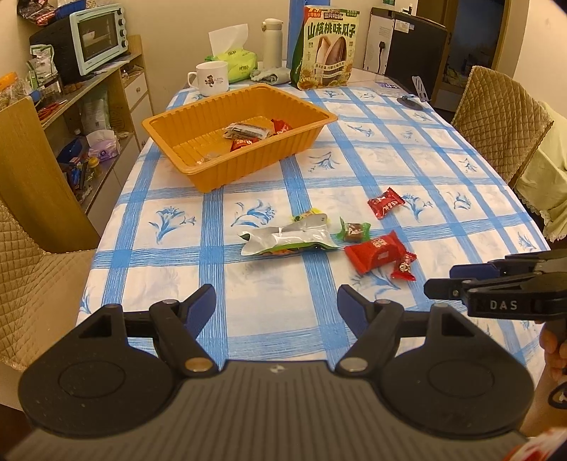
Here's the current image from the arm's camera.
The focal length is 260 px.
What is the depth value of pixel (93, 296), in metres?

0.249 metres

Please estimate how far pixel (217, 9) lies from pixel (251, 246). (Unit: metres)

1.325 metres

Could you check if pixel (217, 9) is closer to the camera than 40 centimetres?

No

